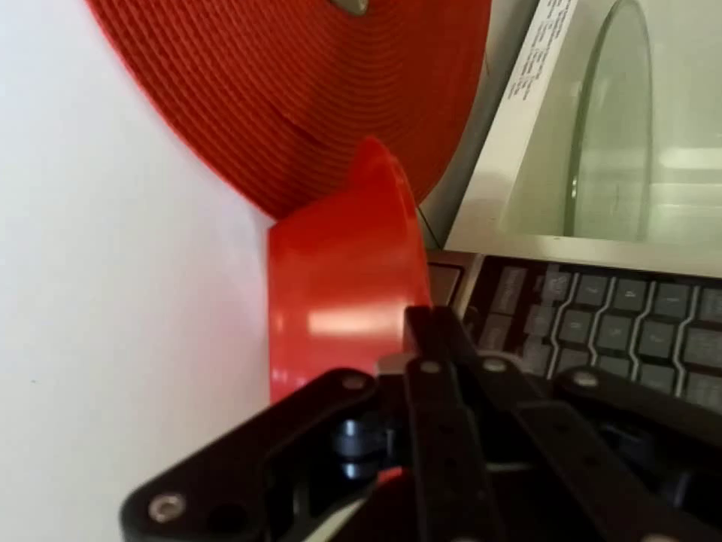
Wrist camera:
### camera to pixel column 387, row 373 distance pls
13.4 centimetres

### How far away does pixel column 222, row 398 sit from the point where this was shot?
24.3 centimetres

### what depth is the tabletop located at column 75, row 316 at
18.3 centimetres

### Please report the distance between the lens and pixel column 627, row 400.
11.5 centimetres

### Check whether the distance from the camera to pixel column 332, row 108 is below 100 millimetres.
no

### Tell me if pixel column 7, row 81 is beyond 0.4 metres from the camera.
no

